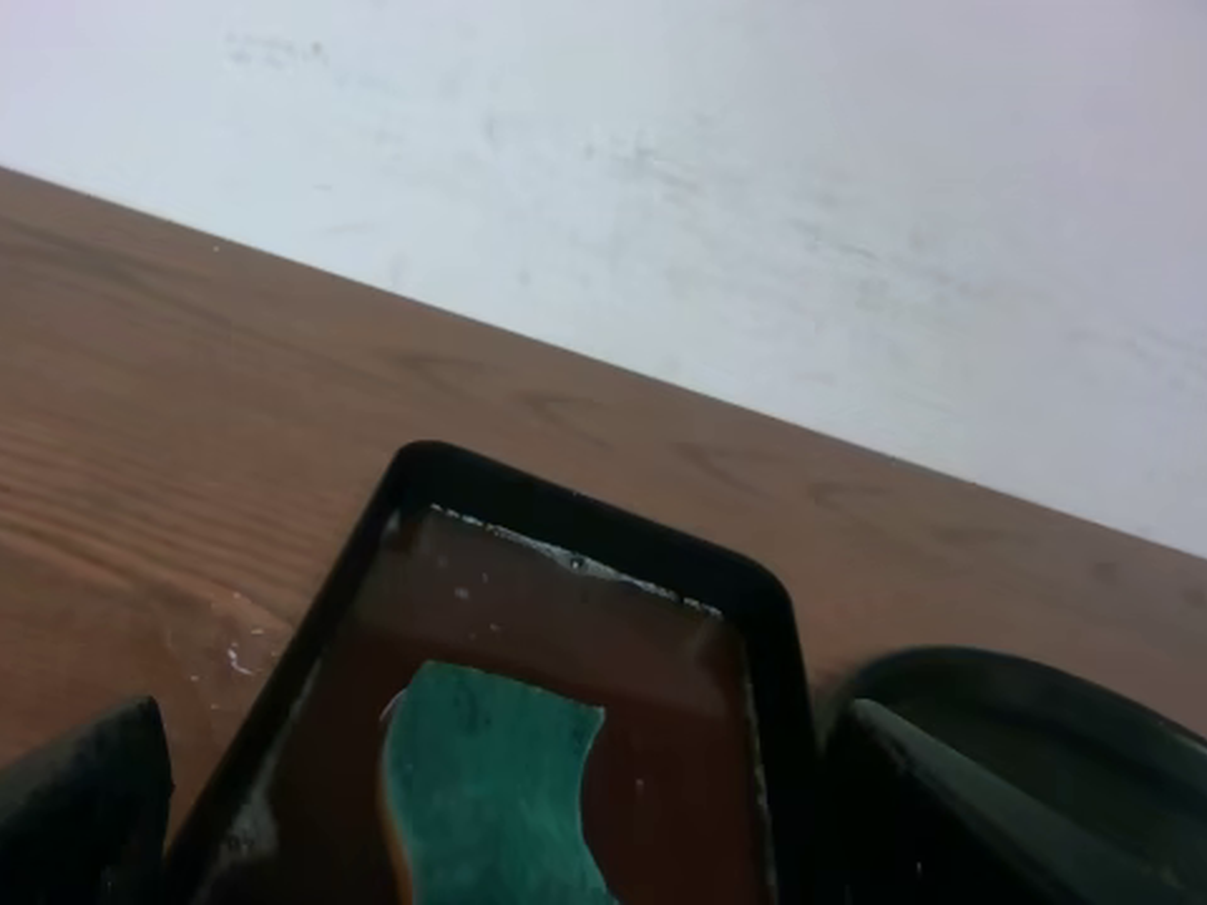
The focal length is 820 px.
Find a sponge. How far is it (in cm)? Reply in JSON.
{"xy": [494, 853], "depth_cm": 23.0}
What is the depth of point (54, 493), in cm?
32.7
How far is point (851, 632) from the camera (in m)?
0.428
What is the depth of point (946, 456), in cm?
63.5
